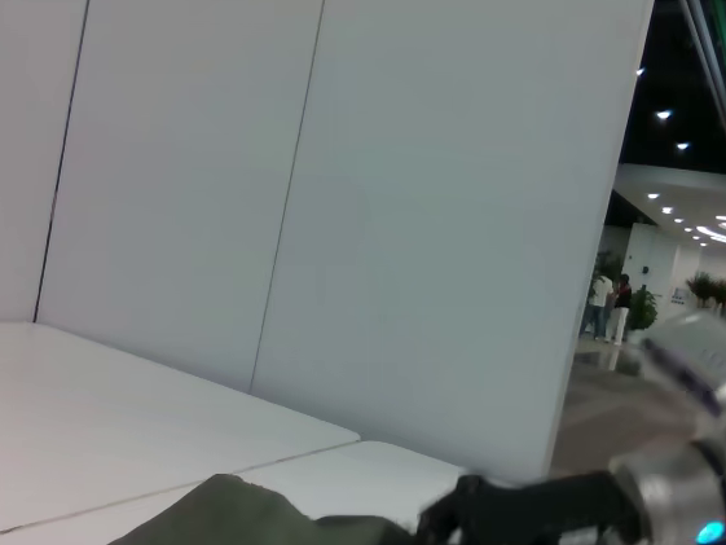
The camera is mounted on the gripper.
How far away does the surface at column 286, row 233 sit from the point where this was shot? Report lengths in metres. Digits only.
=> 1.012
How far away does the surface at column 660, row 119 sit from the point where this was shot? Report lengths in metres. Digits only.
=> 5.229
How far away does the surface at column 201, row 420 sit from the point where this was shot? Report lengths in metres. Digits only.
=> 0.841
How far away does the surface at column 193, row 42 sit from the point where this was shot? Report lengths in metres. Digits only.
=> 1.085
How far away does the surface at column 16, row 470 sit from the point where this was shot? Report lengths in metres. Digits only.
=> 0.594
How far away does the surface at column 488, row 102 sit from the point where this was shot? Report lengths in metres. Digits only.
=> 0.902
